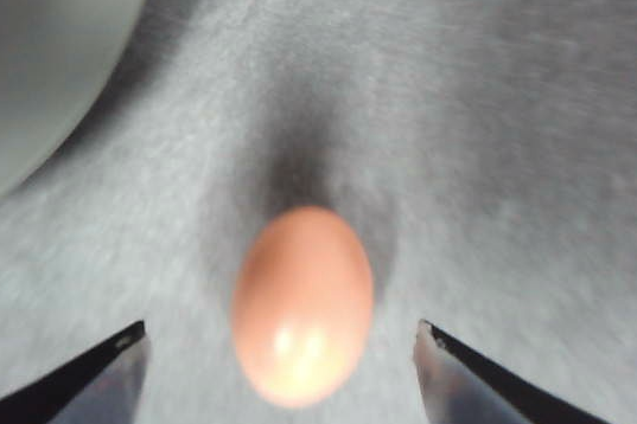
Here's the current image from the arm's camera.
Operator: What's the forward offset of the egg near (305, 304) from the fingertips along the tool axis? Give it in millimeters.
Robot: 17
